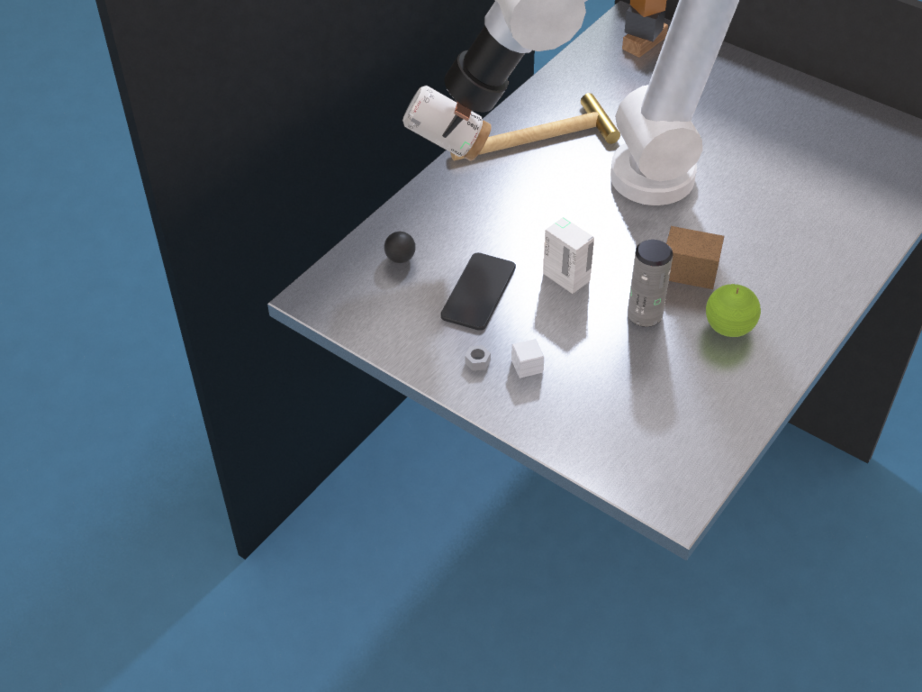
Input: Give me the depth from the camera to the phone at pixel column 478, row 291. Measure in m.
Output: approx. 1.90 meters
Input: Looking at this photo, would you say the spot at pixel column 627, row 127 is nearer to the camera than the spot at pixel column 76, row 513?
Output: yep
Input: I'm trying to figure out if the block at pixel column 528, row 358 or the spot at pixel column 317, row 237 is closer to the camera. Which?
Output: the block at pixel column 528, row 358
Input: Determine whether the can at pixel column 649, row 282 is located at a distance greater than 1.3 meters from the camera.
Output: yep
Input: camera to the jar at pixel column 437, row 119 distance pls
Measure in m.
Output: approx. 1.85 meters
